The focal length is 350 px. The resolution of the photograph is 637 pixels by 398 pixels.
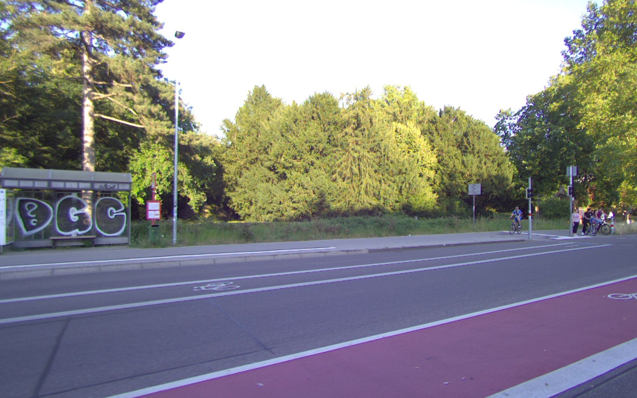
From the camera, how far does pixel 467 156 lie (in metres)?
43.7

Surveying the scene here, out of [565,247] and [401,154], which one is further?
[401,154]

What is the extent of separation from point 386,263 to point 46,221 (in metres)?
13.3

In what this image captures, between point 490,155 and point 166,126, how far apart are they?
124 ft

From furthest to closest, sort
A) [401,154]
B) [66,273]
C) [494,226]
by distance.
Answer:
1. [401,154]
2. [494,226]
3. [66,273]

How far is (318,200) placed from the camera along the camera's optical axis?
3958 centimetres

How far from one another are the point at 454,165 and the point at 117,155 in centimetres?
3967

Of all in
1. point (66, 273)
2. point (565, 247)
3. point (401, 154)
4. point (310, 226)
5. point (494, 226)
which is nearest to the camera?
point (66, 273)

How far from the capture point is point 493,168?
45.2 m

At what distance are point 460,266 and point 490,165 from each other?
39114mm

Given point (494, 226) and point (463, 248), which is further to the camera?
point (494, 226)

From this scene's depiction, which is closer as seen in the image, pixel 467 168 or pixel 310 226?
pixel 310 226

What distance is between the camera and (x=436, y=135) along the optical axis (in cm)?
4812

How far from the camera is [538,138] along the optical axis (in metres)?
52.8

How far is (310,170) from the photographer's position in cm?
3808

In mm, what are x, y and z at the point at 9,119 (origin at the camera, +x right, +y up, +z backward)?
(-27666, 6822, -31989)

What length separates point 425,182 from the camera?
4566 cm

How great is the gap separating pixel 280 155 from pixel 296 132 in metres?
3.75

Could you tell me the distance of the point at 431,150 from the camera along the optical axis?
46.9m

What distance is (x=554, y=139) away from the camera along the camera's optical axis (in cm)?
5165

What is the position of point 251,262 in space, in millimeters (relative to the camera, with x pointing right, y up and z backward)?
(-2046, -1859, -10709)

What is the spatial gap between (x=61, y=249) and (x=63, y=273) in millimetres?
4995

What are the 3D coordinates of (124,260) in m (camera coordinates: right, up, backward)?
(-5.53, -1.67, -10.04)
